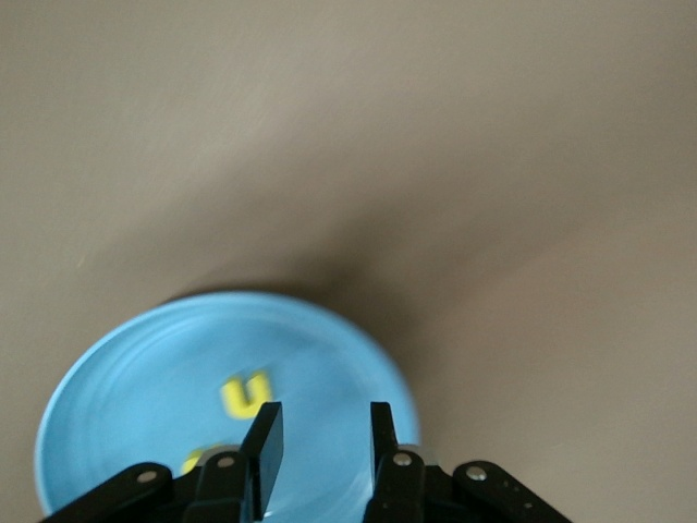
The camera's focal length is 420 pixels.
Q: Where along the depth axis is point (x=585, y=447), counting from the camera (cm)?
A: 29.1 cm.
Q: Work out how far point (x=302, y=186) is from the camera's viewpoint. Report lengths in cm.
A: 21.8 cm.
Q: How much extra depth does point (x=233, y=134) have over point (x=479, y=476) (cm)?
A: 10.1 cm.
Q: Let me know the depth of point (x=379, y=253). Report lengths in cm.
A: 23.3 cm.
